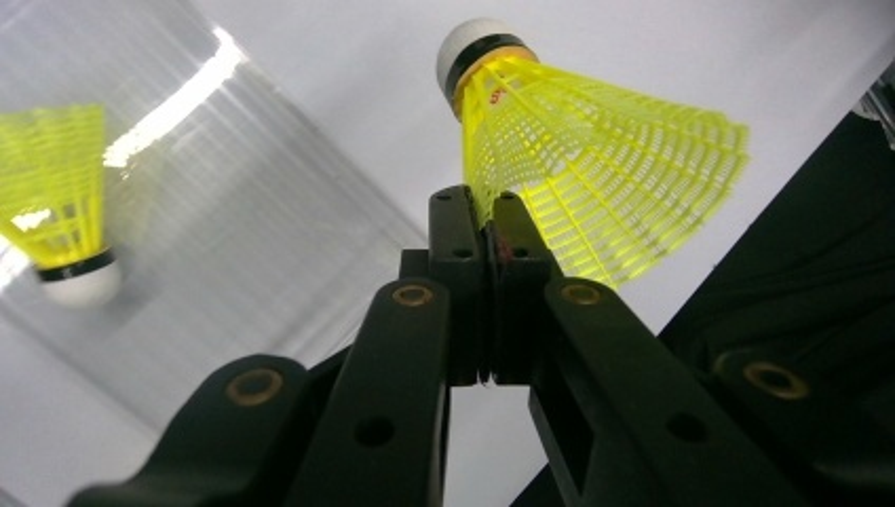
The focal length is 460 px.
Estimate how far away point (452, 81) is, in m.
0.115
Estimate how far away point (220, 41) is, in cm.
21.8
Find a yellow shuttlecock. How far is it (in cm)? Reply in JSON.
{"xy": [51, 138], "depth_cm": 16.3}
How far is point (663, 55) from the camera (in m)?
0.275
